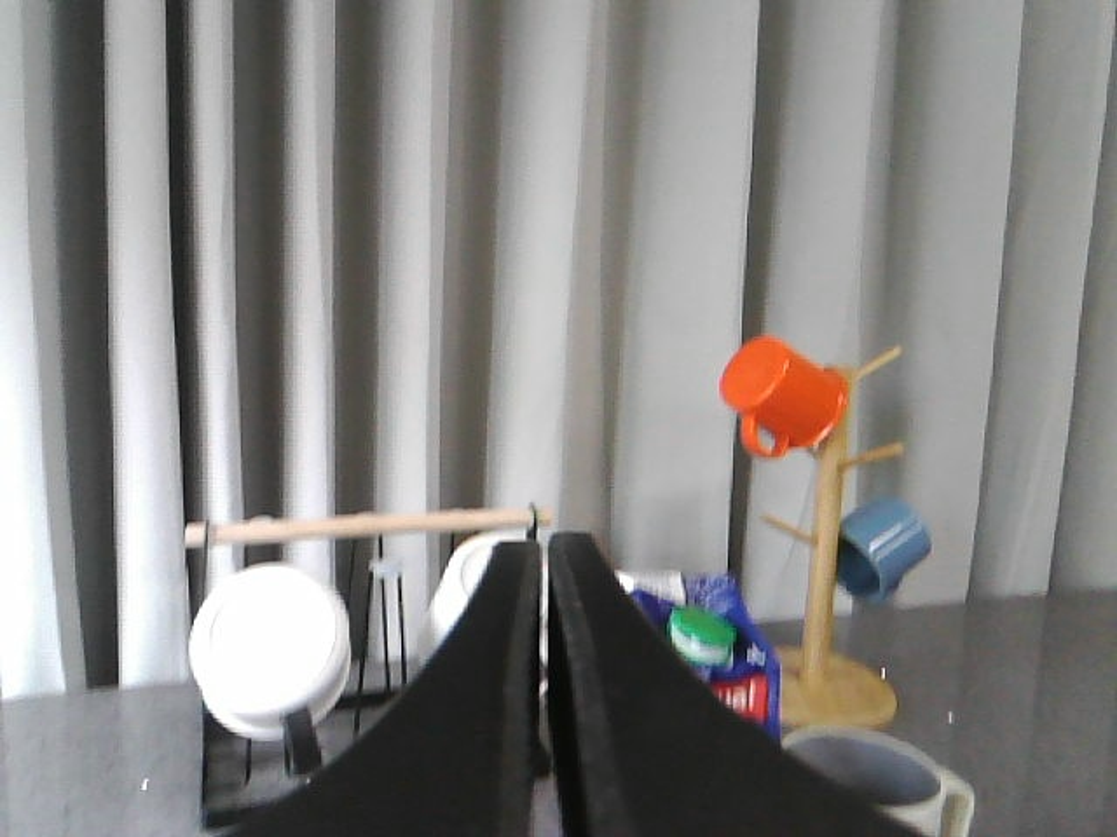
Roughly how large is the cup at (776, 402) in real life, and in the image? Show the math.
Real size ≈ 9.1 cm
Opposite edges: (723, 372), (829, 432)
Size in the image = √((829 - 723)² + (432 - 372)²) = 122 px
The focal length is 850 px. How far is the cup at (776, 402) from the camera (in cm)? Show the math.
Distance from the camera = focal length × real size / size in the image = 850 × 9.1 / 122 = 63.4 cm
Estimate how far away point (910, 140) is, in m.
0.870
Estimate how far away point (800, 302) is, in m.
0.841
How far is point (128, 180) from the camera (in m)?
0.630
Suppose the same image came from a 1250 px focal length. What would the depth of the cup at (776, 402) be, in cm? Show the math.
Distance from the camera = focal length × real size / size in the image = 1250 × 9.1 / 122 = 93.2 cm
